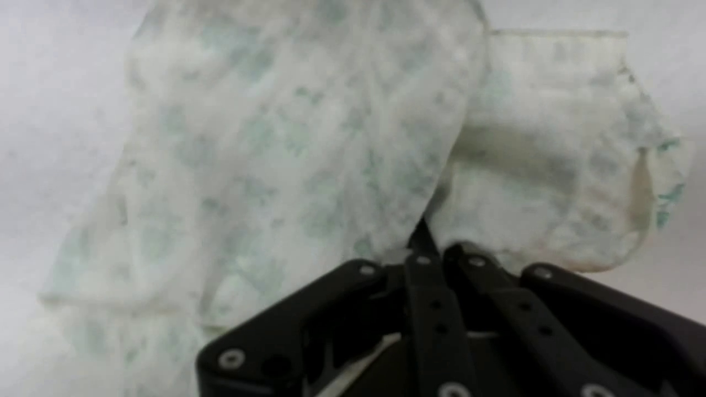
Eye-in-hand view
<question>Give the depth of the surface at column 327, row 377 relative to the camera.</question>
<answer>Estimated at 10.5 centimetres.</answer>
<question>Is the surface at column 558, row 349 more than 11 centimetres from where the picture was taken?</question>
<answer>nope</answer>
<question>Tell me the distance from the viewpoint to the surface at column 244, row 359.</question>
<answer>The depth is 8.5 centimetres.</answer>
